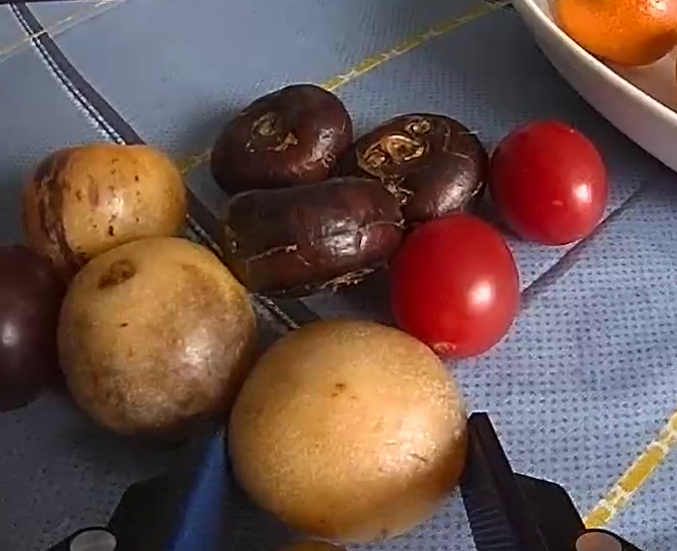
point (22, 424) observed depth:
134 mm.
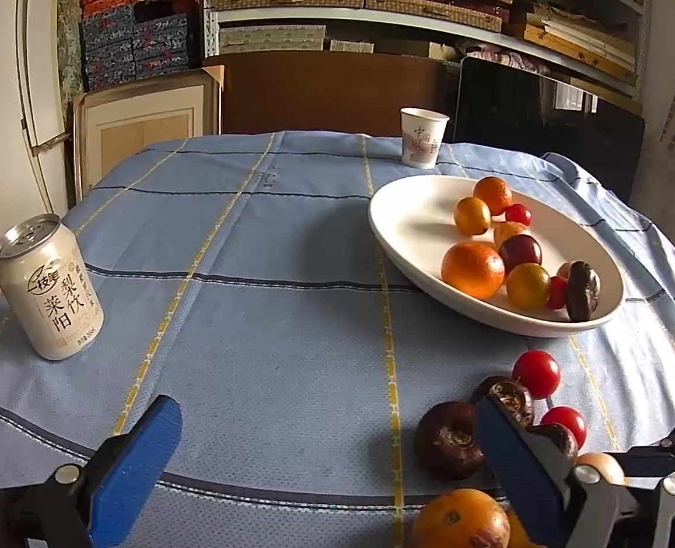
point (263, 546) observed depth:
126 mm.
